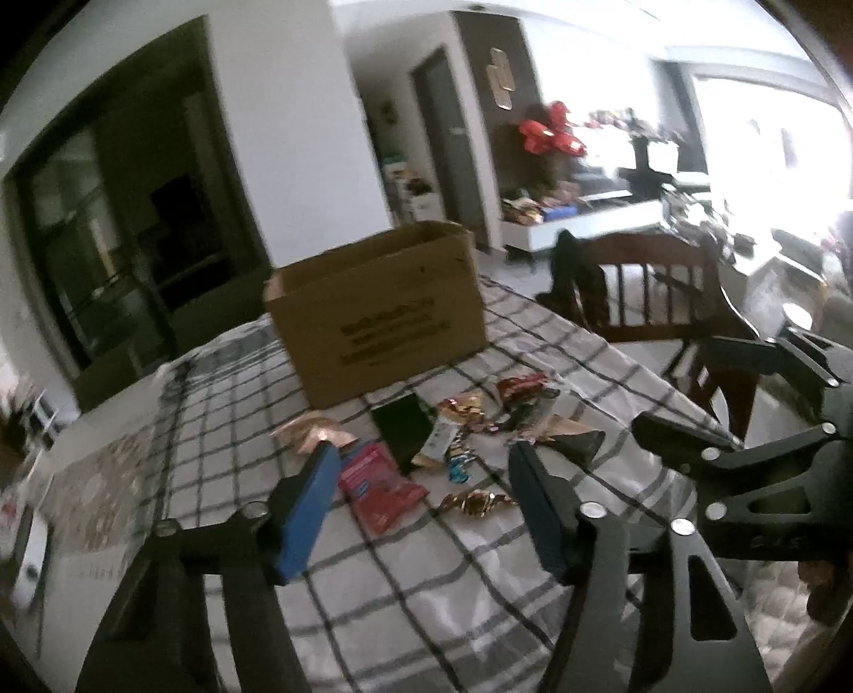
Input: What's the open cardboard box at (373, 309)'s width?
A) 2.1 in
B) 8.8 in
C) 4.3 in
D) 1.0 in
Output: B)
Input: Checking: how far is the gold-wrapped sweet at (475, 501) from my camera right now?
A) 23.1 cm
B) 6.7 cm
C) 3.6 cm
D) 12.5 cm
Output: A)
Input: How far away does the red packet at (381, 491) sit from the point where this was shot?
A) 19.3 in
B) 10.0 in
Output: B)
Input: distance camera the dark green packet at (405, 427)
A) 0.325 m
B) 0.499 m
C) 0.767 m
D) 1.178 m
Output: A)
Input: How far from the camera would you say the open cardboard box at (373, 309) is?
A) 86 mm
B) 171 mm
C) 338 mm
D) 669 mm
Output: C)
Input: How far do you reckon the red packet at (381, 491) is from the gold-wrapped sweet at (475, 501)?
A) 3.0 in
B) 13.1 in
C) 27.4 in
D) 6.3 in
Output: A)
